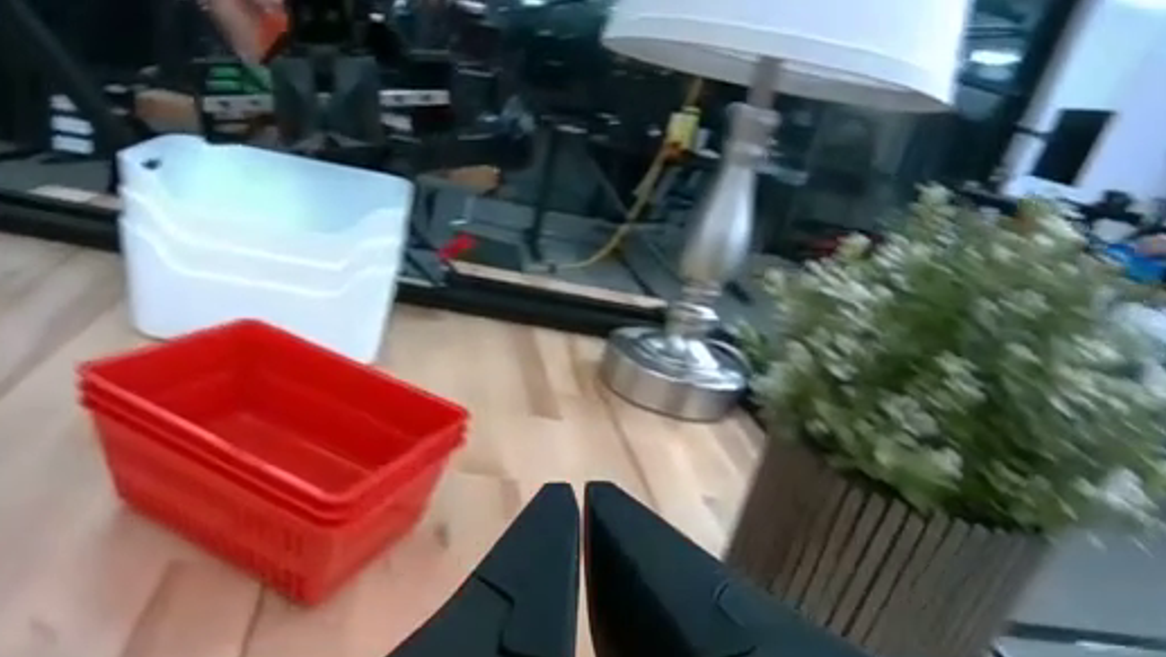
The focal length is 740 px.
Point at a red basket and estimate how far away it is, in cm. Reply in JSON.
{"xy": [292, 491], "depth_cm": 29.4}
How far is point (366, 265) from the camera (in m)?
0.503
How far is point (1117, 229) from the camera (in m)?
3.016
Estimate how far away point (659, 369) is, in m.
0.608
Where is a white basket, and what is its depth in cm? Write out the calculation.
Location: (201, 287)
Edge pixels: (128, 276), (390, 313)
Span in the image = sqrt((390 - 128)**2 + (313 - 276)**2) = 265 px
Actual span ~ 17.8 cm
Distance from the camera = focal length * actual span / span in the image = 740 * 17.8 / 265 = 49.7 cm
